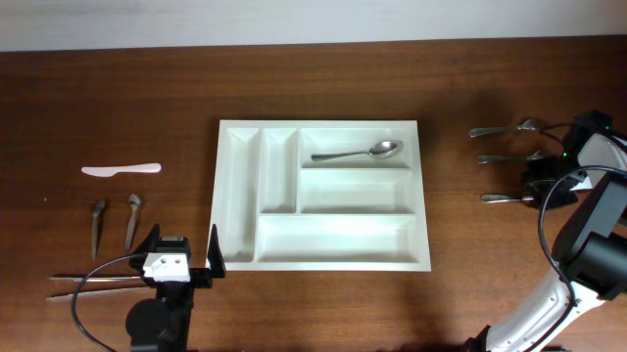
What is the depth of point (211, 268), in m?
0.721
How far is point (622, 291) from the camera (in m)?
0.533
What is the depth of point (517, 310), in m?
0.657
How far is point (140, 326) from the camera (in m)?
0.583
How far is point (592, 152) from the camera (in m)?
0.674
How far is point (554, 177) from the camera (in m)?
0.824
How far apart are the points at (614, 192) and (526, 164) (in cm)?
37.2
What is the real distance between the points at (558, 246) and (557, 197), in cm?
32.9
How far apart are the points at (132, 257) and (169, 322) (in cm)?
15.3
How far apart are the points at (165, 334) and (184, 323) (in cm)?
7.6
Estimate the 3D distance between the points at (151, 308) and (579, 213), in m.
0.565
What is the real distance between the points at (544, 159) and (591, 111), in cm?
12.8
